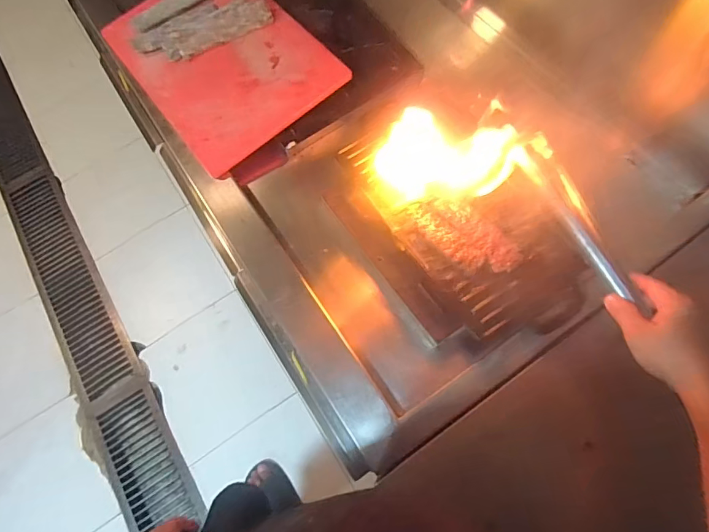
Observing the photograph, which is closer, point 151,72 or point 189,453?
point 151,72

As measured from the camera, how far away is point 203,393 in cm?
138.7

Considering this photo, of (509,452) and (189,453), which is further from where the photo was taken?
(189,453)

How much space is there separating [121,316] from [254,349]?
1.428 feet

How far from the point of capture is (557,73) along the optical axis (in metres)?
0.789

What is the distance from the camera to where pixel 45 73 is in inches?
77.26

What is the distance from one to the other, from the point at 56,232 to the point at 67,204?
125 millimetres

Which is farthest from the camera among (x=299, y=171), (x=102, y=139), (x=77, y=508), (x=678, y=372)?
(x=102, y=139)

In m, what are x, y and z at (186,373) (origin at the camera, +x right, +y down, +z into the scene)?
(-0.529, 0.339, 1.391)

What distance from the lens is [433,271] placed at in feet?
2.078

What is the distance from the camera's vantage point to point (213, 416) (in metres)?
1.368

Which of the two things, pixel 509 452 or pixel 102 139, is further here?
pixel 102 139

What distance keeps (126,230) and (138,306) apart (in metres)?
0.410

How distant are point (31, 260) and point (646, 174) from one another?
178.7cm

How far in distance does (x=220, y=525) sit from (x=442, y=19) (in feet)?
3.250

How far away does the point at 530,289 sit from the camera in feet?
2.019

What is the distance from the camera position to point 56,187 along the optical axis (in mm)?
1684

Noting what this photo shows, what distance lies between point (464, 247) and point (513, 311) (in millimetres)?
109

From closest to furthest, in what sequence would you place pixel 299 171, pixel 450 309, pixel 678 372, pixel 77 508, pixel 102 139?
pixel 678 372
pixel 450 309
pixel 299 171
pixel 77 508
pixel 102 139

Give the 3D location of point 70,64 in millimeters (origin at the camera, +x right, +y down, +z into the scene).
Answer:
(-1294, -920, 1970)

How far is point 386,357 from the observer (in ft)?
2.112

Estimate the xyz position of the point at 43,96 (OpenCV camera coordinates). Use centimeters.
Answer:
(-134.4, -73.3, 186.5)

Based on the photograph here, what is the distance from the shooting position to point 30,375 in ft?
4.840
